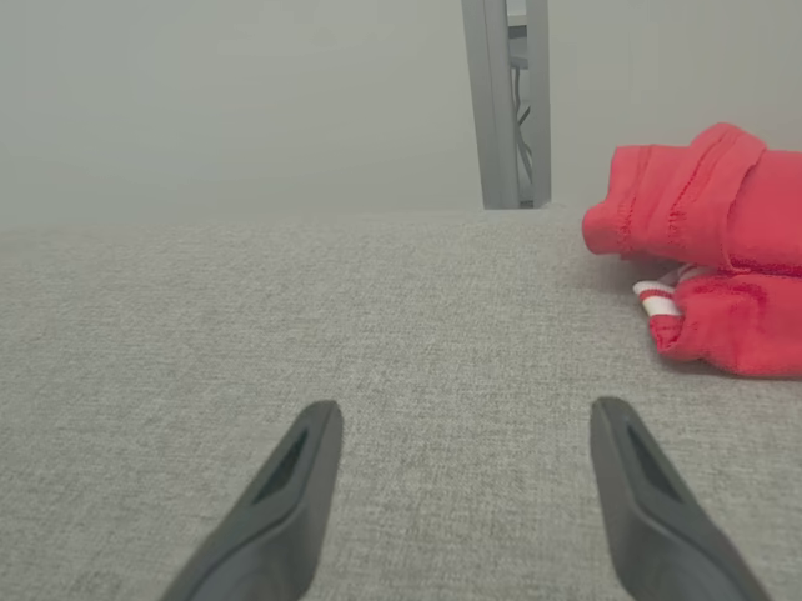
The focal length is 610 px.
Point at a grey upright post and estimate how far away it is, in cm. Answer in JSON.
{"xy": [497, 40], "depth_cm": 50.7}
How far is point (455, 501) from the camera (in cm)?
13.8
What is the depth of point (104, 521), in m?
0.144
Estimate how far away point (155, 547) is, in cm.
13.6
